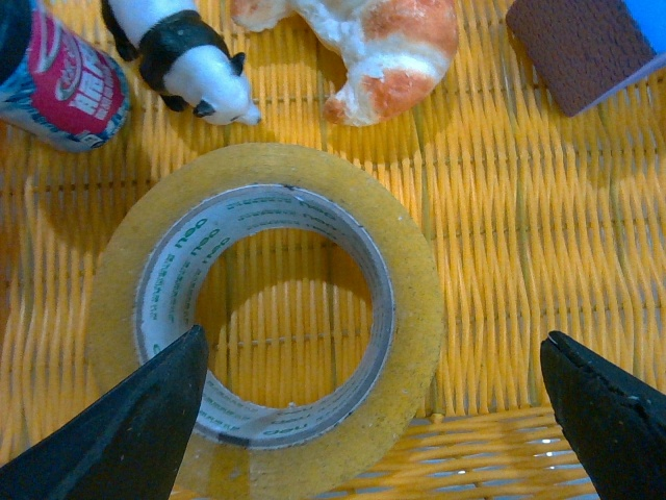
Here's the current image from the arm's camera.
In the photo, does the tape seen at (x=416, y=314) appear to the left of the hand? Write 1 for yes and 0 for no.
0
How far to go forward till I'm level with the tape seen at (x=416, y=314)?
0.023 meters
